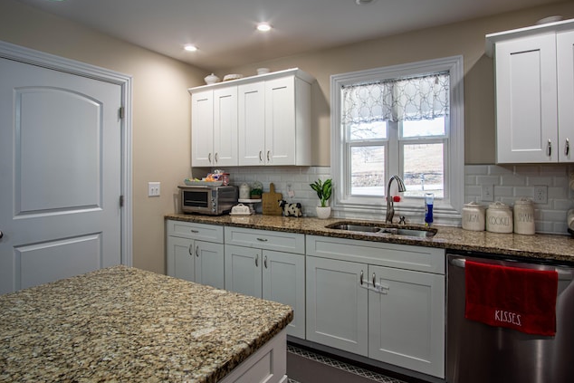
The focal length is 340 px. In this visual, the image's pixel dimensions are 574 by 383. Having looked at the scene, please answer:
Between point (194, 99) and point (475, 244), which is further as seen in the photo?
point (194, 99)

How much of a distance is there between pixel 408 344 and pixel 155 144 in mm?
2696

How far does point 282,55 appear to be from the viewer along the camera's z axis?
3.35 meters

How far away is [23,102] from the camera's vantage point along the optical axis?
2.33m

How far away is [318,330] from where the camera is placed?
2.51 meters

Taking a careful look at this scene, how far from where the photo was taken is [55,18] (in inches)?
97.7

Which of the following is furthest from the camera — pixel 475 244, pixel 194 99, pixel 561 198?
pixel 194 99

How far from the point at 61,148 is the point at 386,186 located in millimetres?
2584

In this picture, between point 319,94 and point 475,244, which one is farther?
point 319,94

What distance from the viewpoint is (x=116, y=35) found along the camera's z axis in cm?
283

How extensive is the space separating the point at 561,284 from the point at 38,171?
329 cm

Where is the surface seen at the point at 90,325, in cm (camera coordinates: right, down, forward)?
(-55, 37, 95)

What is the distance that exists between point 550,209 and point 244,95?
8.54ft

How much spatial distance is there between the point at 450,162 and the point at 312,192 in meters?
1.21

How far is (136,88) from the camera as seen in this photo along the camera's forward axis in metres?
3.05

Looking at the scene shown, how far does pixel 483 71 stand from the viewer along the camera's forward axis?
2.53 metres

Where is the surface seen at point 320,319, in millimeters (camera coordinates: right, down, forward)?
(243, 937, 2505)

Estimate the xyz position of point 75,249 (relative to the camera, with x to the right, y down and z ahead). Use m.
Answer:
(-1.64, 0.45, 2.65)

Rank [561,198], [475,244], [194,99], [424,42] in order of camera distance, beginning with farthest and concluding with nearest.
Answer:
1. [194,99]
2. [424,42]
3. [561,198]
4. [475,244]

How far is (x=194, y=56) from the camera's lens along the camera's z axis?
3.36 metres

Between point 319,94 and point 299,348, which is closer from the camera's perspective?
point 299,348

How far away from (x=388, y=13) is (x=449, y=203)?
149cm

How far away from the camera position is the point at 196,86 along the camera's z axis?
3.70 meters
